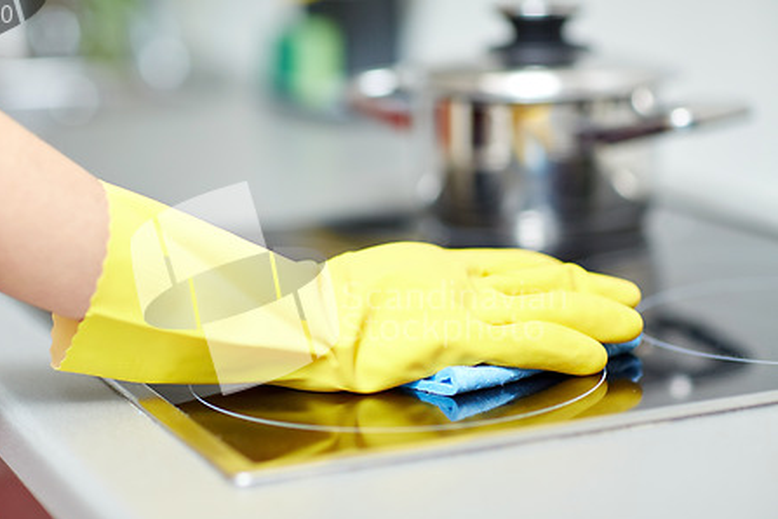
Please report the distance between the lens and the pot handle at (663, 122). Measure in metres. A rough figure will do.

1.01 metres, roughly.

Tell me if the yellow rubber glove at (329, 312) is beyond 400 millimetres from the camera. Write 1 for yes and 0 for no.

1

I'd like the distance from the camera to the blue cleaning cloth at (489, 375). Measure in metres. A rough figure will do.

About 0.78 metres from the camera.

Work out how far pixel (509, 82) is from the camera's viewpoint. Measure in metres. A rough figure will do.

Its depth is about 1.04 metres.

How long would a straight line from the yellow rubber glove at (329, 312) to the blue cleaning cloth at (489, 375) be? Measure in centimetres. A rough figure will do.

Somewhere around 8 centimetres.

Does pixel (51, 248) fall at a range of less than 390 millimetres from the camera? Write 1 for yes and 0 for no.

0

